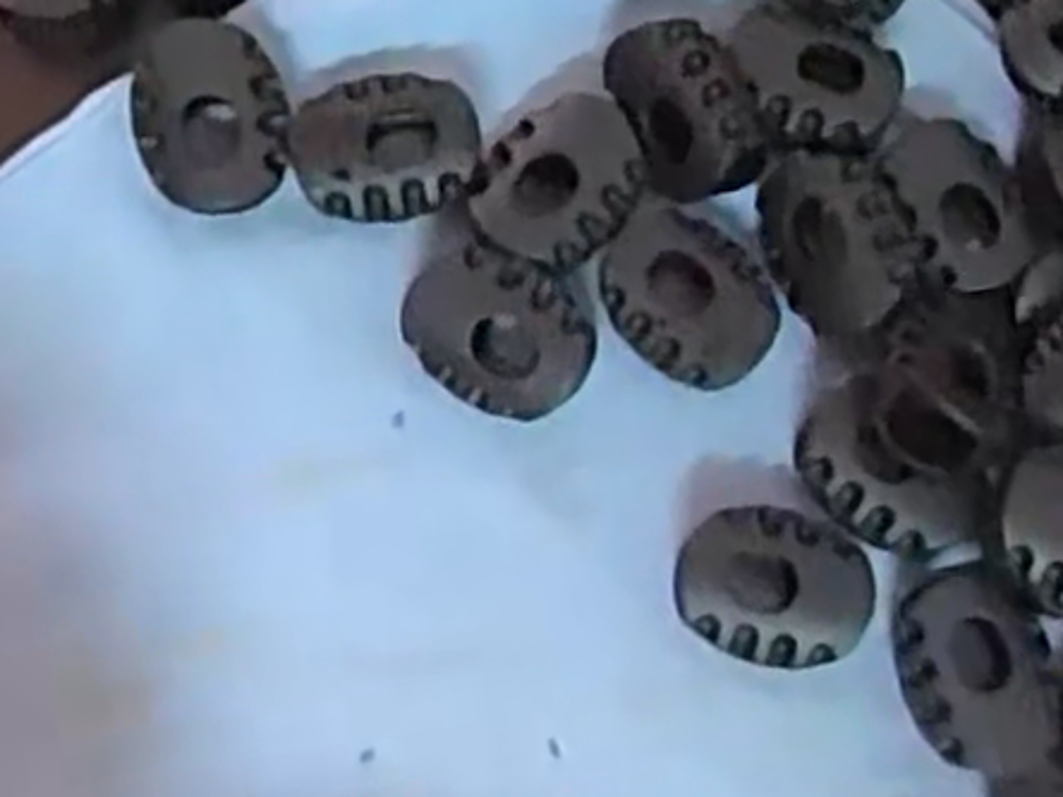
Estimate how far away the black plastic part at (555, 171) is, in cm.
19.0
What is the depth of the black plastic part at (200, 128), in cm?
19.0
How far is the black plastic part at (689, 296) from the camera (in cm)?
19.1
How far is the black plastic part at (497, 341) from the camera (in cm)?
18.9
